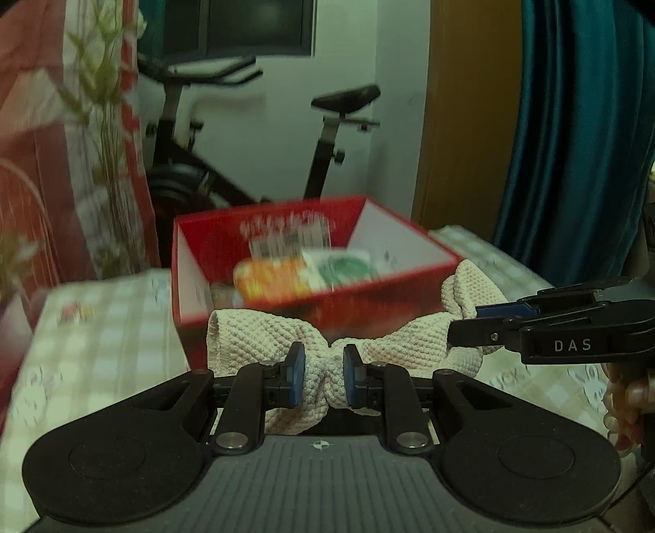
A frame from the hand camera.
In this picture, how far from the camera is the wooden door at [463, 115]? 69.4cm.
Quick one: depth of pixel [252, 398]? 7.8cm.
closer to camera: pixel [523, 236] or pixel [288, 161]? Pixel [523, 236].
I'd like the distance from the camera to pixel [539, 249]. 79.8cm.
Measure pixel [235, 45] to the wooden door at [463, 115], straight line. 107.2cm.
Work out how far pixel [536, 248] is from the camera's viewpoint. 80.8cm.
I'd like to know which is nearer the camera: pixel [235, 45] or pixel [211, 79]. Pixel [211, 79].
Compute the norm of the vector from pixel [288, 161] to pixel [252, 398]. 133.5cm.
